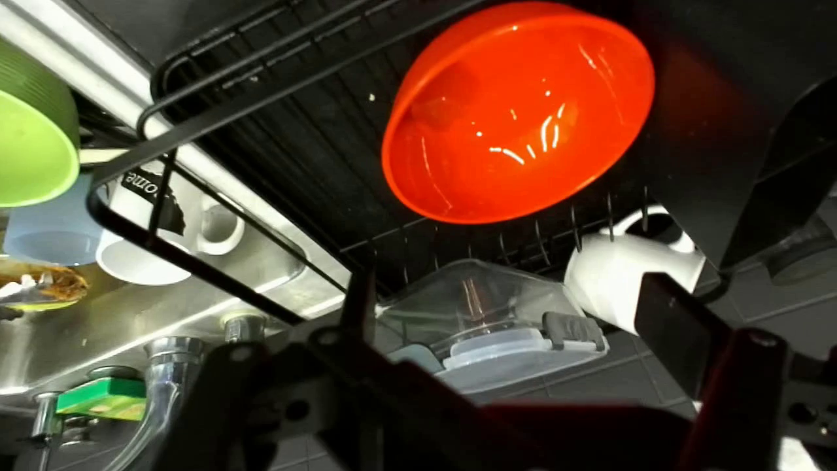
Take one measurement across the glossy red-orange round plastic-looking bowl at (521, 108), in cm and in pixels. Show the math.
Physical size ~ 13.1 cm
Opposite edges: (385, 173), (641, 45)
Size in pixels = sqrt((641 - 385)**2 + (173 - 45)**2) = 286 px
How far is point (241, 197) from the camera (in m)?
0.370
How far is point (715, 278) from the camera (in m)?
0.421
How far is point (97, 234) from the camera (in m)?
0.477
